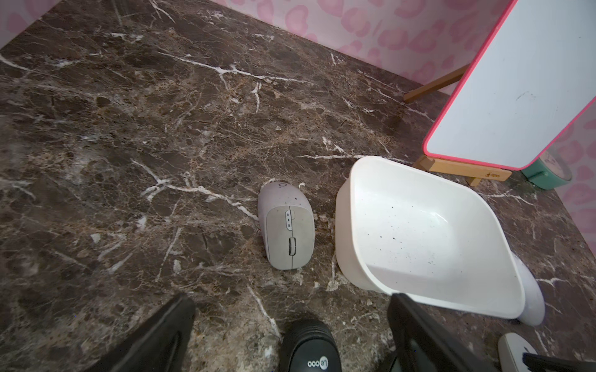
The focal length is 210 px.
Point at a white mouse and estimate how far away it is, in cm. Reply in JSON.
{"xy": [286, 220], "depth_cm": 23.6}
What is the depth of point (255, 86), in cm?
37.3
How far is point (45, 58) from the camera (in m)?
0.28
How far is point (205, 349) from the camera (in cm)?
19.6
